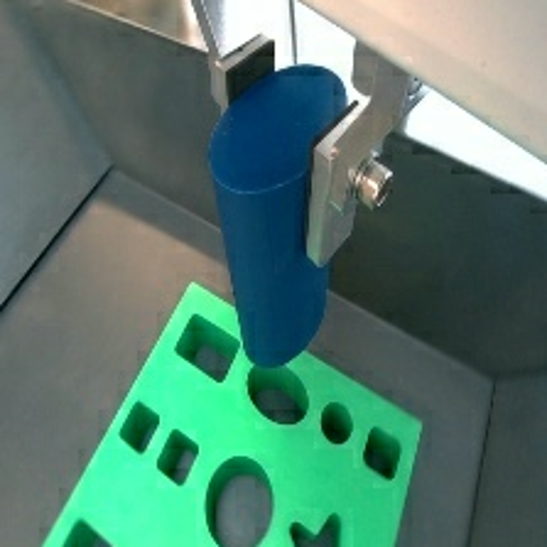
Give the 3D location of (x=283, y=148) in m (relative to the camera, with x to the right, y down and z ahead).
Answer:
(0.003, -0.032, 0.129)

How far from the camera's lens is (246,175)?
126 millimetres

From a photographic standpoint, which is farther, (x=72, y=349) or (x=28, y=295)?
(x=28, y=295)

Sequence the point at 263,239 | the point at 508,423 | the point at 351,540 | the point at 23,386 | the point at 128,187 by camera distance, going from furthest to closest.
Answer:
1. the point at 128,187
2. the point at 23,386
3. the point at 508,423
4. the point at 351,540
5. the point at 263,239

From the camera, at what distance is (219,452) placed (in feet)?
1.011

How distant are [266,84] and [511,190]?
23.7cm

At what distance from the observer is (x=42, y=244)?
0.447 metres

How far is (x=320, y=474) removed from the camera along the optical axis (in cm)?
30.1

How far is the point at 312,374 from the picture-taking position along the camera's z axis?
0.336 m

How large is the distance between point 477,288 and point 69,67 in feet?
1.578

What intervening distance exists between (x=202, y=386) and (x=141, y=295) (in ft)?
0.460

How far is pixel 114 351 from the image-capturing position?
1.308ft

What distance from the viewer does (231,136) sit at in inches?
5.35

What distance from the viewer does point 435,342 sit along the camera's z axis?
39.5 cm

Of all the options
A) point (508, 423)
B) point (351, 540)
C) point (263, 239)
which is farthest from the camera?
point (508, 423)

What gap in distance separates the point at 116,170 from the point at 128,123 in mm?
74

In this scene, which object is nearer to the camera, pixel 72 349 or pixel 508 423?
pixel 508 423

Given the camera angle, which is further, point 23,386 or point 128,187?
point 128,187

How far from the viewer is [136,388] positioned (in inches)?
12.99

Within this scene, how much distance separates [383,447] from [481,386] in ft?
0.426

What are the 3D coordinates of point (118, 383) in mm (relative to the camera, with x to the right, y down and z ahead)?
(-157, 84, 384)

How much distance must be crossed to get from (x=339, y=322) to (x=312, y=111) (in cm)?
29.5

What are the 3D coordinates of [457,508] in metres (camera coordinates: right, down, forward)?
(0.161, 0.155, 0.336)
